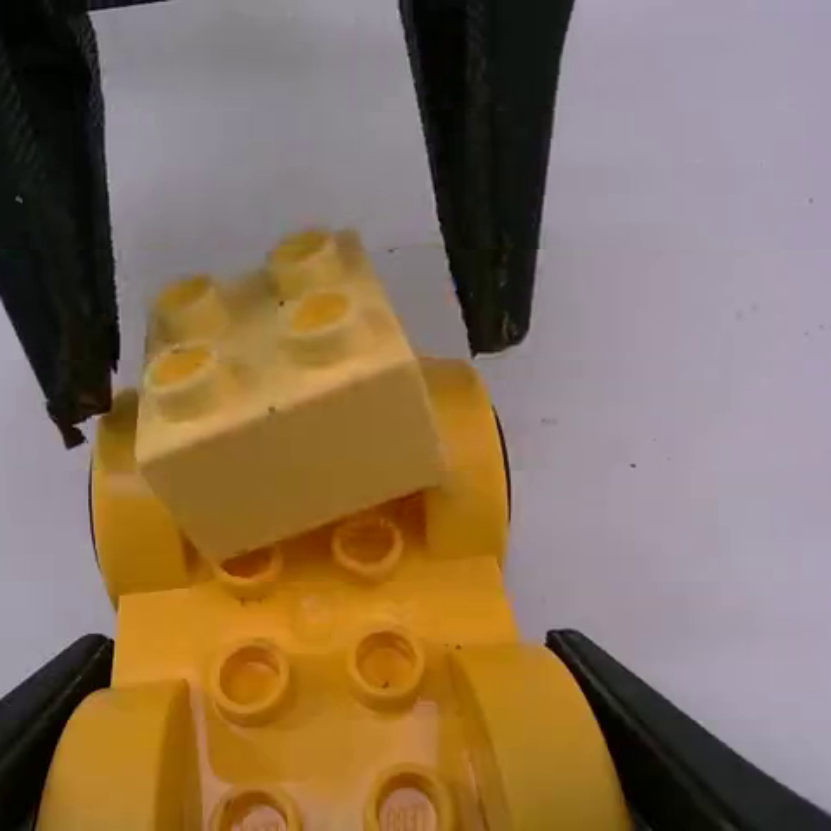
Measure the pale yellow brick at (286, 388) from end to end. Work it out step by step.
True size ≈ 3.2 cm
Edge pixels: (136, 442), (410, 344)
Apparent size = √((410 − 136)² + (442 − 344)²) = 291 px
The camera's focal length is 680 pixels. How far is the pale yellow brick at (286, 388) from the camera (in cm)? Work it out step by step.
Depth = focal length × true size ÷ apparent size = 680 × 3.2 ÷ 291 = 7.5 cm
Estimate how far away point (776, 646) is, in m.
0.102
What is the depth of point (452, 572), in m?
0.092
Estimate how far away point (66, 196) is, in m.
0.085
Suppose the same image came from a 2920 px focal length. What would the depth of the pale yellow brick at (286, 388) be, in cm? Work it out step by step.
Depth = focal length × true size ÷ apparent size = 2920 × 3.2 ÷ 291 = 32.1 cm
